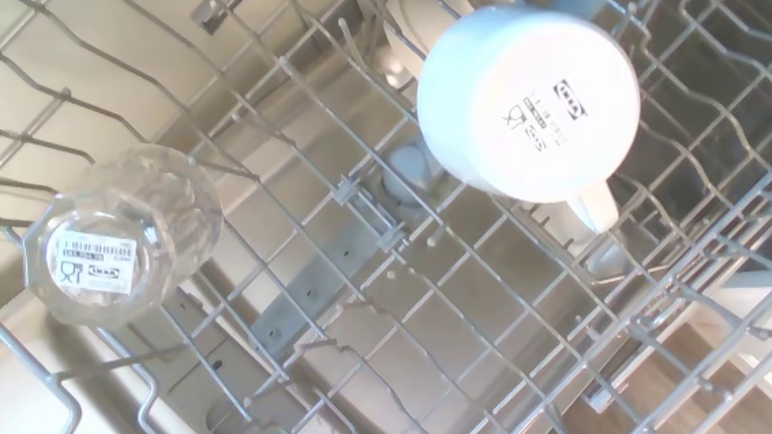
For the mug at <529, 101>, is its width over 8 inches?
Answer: No
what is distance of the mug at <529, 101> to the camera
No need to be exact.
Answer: 37 centimetres
